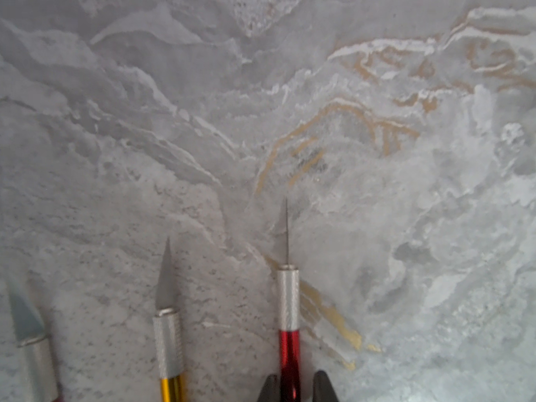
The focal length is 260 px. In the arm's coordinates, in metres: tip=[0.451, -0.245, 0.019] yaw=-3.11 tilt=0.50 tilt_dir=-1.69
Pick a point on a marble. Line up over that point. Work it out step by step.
Marble: pixel (462, 131)
Where the gripper would land: (297, 383)
Gap right in the image ≈ 0.064 m
Gap up in the image ≈ 0.088 m
Image right, in the arm's axes = (cos(yaw), sin(yaw)) = (cos(-3.11), sin(-3.11)) = (-1.000, -0.032)
Image up, in the arm's axes = (-sin(yaw), cos(yaw)) = (0.032, -1.000)
Move = gap right × image right + gap up × image up = 0.064 × (-1.000, -0.032) + 0.088 × (0.032, -1.000) = (-0.061, -0.090) m
Target = tip + move = (0.451, -0.245) + (-0.061, -0.090) = (0.390, -0.335) m
Length of the move = √((-0.061)² + (-0.090)²) = 0.109 m
Lined up to begin with (within 0.02 m)? 0.109 ≥ 0.02, so no
